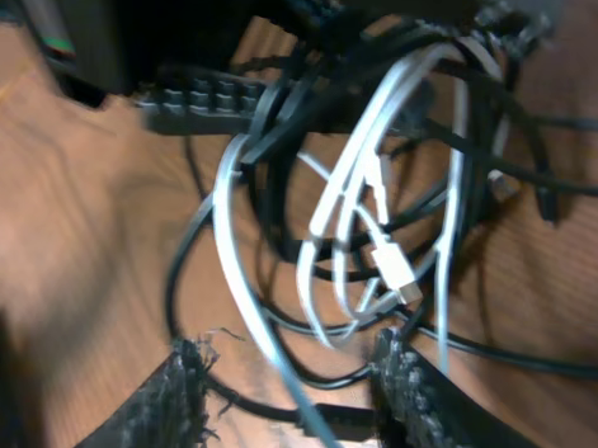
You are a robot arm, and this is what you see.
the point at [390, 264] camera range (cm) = 16.1
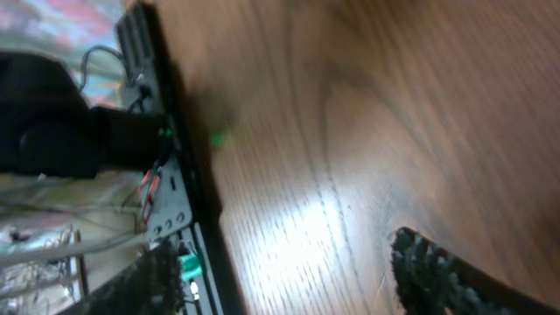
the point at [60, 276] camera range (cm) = 194.2
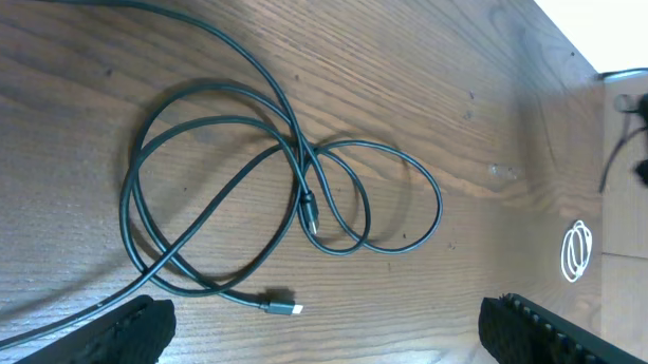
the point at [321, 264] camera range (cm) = 28.4
